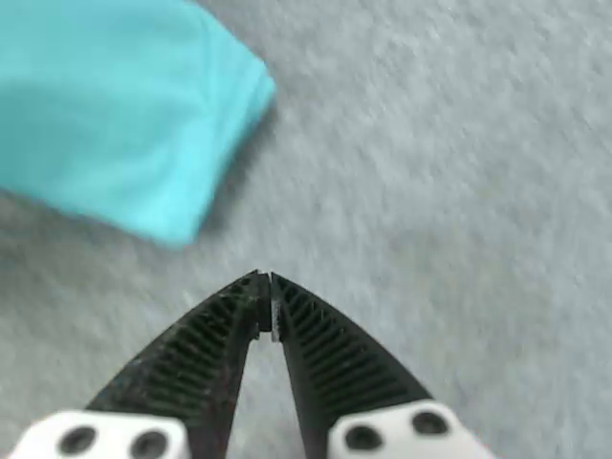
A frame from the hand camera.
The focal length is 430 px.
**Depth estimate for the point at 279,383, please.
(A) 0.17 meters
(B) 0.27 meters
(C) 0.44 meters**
(B) 0.27 meters

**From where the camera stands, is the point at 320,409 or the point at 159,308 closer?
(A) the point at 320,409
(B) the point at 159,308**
(A) the point at 320,409

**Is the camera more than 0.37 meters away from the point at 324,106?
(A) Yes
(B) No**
(B) No

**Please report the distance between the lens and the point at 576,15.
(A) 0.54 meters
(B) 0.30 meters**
(B) 0.30 meters

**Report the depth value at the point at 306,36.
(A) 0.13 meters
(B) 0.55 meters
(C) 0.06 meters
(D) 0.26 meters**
(D) 0.26 meters

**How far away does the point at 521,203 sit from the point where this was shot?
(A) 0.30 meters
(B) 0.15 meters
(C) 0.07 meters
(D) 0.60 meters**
(A) 0.30 meters

